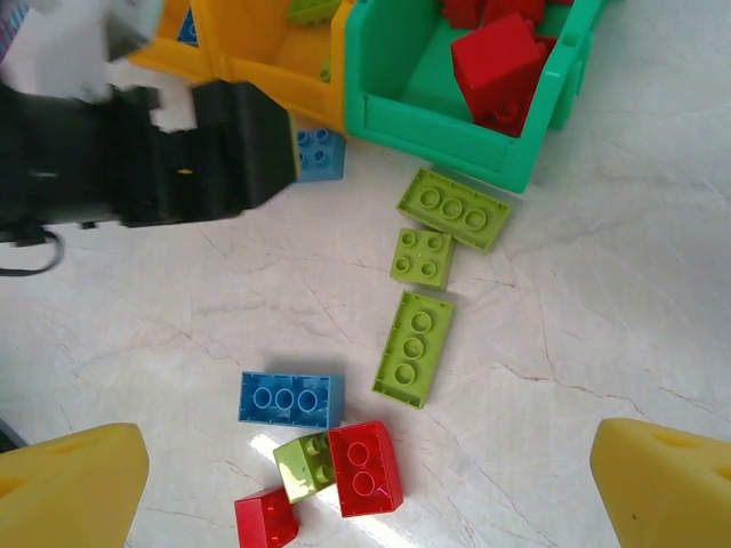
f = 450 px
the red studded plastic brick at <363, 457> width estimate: 3.5 cm.
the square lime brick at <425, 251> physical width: 3.4 cm.
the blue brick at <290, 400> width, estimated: 3.0 cm.
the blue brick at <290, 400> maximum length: 6.7 cm.
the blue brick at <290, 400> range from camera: 28.6 cm.
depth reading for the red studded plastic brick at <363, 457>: 25.3 cm.
